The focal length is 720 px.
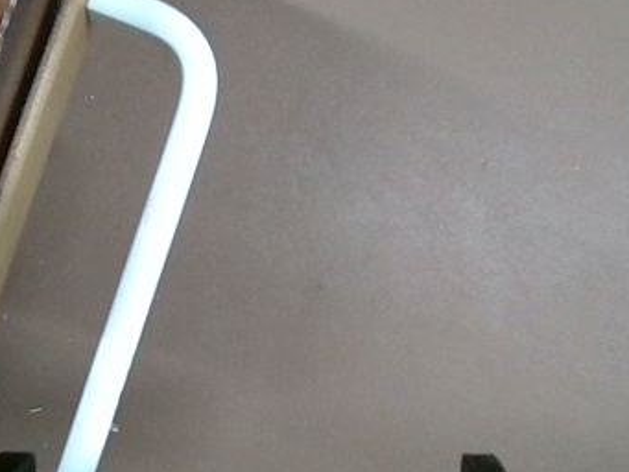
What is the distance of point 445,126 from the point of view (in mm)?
324

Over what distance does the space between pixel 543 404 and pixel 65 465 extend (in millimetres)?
252

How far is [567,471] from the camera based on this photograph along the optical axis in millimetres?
340

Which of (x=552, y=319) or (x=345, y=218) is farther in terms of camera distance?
(x=552, y=319)

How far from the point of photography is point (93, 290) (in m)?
0.291

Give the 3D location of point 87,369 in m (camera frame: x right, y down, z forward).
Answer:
(-0.093, 0.055, 0.291)

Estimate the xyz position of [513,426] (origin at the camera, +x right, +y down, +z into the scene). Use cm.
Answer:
(9.2, 8.8, 33.4)

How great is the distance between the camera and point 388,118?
0.318 m

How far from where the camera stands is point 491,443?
1.086 feet

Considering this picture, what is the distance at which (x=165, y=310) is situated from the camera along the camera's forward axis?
29.7cm

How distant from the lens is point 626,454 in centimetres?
34.7

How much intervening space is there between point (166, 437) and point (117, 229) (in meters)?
0.089

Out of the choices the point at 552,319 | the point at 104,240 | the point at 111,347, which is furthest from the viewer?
the point at 552,319

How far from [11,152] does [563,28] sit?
282 mm

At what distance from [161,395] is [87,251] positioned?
67 millimetres

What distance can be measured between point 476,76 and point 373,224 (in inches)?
3.29

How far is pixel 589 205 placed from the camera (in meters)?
0.341

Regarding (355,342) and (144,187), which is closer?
(144,187)

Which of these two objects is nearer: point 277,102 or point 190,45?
point 190,45

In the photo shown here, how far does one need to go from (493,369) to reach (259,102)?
16.1 cm

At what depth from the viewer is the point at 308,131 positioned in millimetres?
310

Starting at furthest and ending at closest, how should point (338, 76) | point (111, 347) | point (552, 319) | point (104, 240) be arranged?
point (552, 319) > point (338, 76) > point (104, 240) > point (111, 347)

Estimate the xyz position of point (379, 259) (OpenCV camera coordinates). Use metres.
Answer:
(0.028, 0.010, 0.318)
